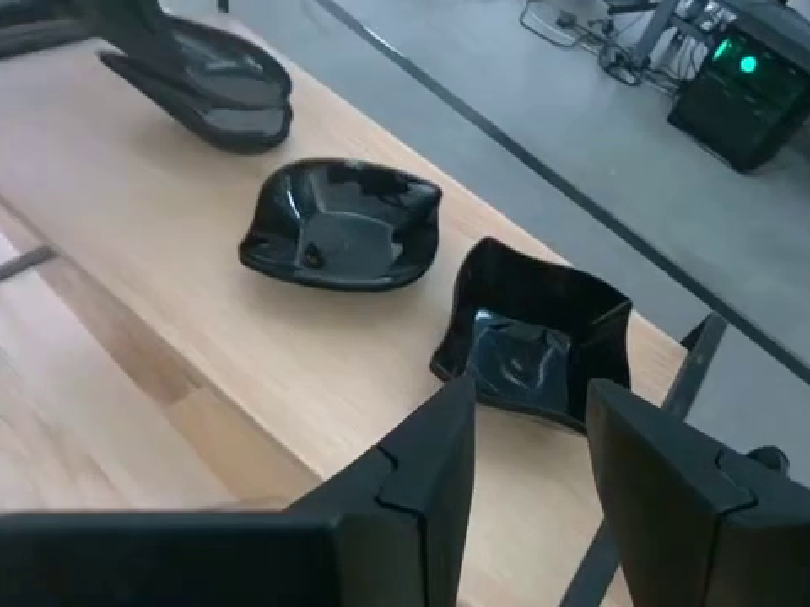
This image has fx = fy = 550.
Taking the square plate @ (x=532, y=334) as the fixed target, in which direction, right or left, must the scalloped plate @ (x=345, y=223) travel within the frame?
right
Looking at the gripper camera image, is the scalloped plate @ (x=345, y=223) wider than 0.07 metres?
yes
